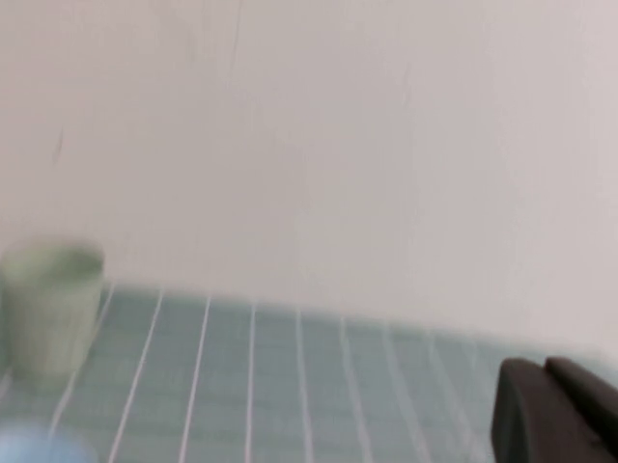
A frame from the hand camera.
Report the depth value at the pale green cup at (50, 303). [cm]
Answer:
around 44.0 centimeters
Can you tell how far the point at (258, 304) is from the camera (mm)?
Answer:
around 660 millimeters
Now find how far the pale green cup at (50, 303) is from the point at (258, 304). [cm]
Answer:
around 26.2 centimeters
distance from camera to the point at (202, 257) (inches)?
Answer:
around 24.9 inches
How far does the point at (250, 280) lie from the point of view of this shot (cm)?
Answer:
around 64.9 centimeters
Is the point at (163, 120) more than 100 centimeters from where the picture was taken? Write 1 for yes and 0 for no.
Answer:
0
